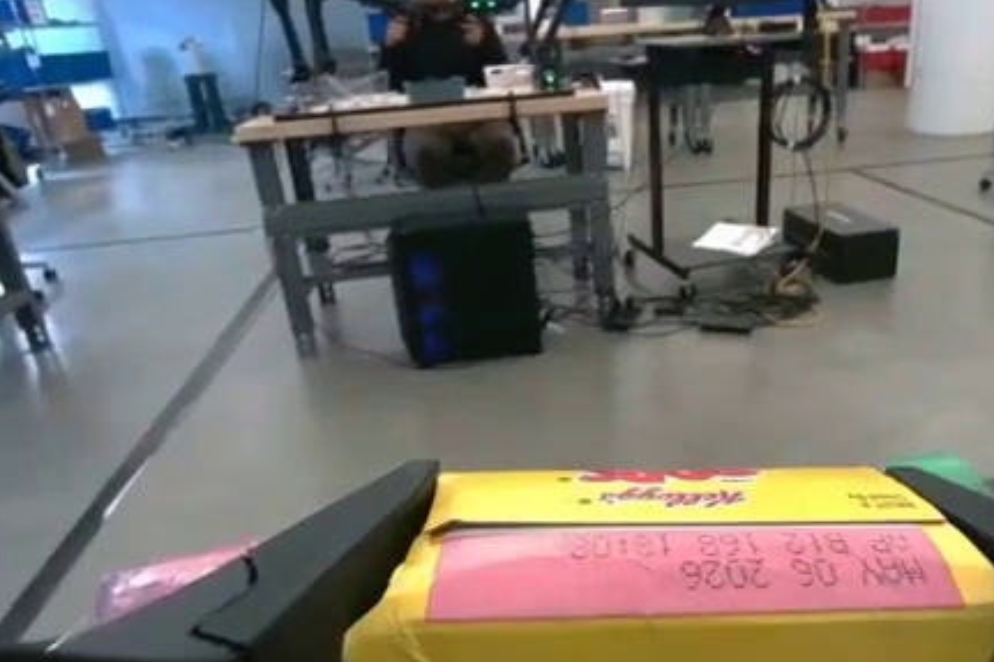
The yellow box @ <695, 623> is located 0.035 metres from the end effector's fingertips.
